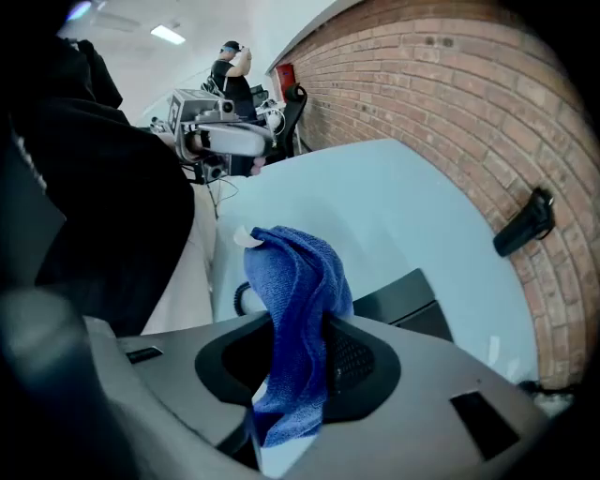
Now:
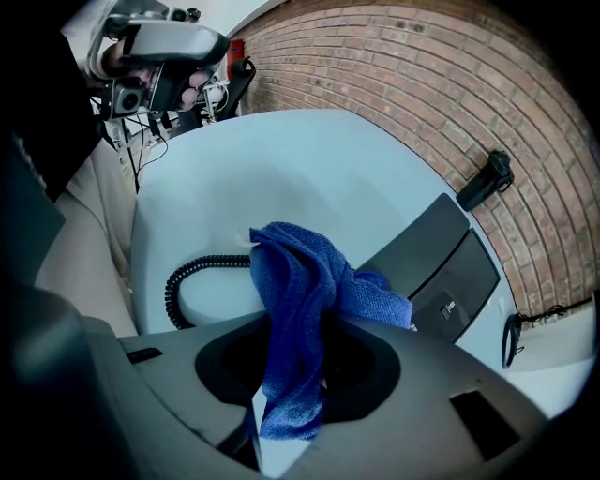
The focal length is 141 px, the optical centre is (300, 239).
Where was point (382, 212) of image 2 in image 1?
[392, 260]
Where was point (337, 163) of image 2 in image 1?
[365, 211]
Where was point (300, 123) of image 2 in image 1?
[342, 164]
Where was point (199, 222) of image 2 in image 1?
hidden
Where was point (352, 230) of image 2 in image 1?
[359, 274]
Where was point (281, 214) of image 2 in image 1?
hidden
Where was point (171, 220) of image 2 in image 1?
[242, 248]
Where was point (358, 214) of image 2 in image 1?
[368, 261]
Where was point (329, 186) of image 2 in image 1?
[351, 235]
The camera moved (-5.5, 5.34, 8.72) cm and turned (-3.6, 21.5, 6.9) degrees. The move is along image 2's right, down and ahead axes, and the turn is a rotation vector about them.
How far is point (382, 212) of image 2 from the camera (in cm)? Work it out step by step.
In image 1: (392, 260)
Lens distortion: too large to triangulate
Depth by eye ≈ 21.2 cm
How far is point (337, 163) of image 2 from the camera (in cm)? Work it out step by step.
In image 1: (365, 211)
Lens distortion: too large to triangulate
Depth by eye ≈ 26.0 cm
